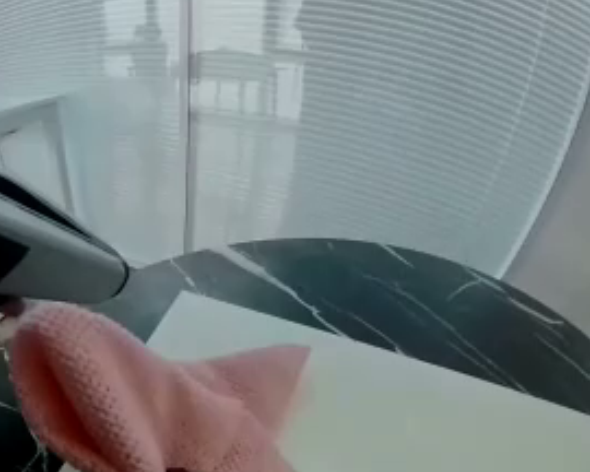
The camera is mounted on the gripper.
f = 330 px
lens-to-point (370, 44) distance: 88.3 cm
the pink cloth at (116, 398) camera range: 7.5 cm
less depth (point (263, 77) vs point (53, 420)): point (53, 420)
depth of point (175, 309): 17.3 cm
camera depth of point (75, 202): 125.9 cm
